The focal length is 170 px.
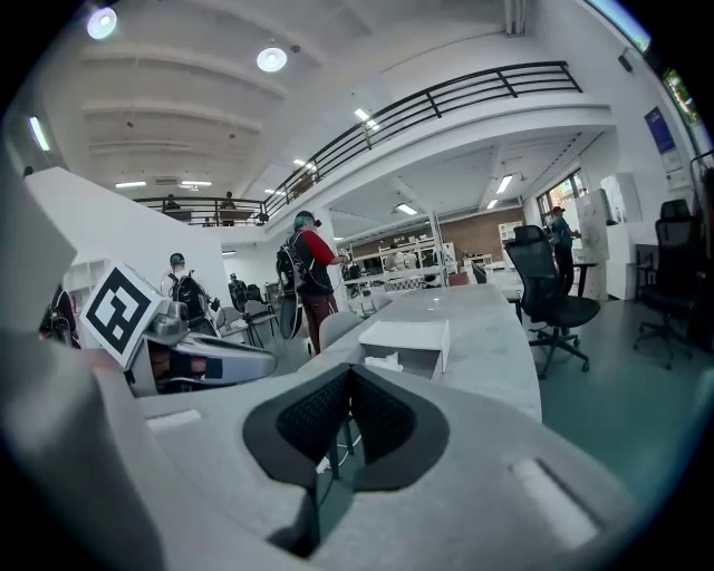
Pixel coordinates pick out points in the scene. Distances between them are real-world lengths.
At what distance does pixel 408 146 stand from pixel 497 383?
2.895 m

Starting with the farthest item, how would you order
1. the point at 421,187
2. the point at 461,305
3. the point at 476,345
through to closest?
the point at 421,187 → the point at 461,305 → the point at 476,345

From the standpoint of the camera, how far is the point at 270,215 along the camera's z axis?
4.673 m

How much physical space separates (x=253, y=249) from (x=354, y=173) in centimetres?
391.0

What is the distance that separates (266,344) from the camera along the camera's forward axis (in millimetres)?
2906

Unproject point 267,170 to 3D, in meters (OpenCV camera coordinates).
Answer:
(-2.301, -2.918, 3.576)

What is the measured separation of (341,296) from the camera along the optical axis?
345.1 centimetres

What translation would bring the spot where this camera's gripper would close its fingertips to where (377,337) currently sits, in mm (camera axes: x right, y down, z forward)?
(71, 111, 385)

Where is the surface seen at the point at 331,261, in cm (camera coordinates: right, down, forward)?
(-22.0, -19.3, 149.8)

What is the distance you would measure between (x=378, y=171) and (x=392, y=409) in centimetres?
299.7

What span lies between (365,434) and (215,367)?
0.137m

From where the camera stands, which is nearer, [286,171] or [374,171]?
[374,171]

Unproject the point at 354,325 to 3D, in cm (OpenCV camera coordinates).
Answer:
(-1.2, 22.4, 87.6)

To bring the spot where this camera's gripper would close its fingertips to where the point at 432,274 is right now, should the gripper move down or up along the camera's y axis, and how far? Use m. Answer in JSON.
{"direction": "up", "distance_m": 0.182}

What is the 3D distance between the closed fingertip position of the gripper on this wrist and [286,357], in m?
2.665

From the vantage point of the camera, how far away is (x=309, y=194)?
127.10 inches

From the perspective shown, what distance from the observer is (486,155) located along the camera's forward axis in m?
2.159

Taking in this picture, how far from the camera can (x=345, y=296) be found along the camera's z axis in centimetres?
347.9

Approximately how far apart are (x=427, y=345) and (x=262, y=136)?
14.524 ft

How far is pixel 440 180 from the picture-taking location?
3186 millimetres

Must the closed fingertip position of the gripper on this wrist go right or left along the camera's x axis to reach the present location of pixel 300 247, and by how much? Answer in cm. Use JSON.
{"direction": "left", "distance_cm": 50.9}

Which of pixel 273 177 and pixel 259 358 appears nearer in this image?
pixel 259 358

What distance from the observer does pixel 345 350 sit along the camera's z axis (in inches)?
23.41

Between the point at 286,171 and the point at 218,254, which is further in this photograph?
the point at 286,171

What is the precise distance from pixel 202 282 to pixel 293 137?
3349 mm

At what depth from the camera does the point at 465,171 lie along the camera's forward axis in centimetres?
276.2

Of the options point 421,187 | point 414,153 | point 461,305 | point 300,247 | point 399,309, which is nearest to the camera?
point 461,305
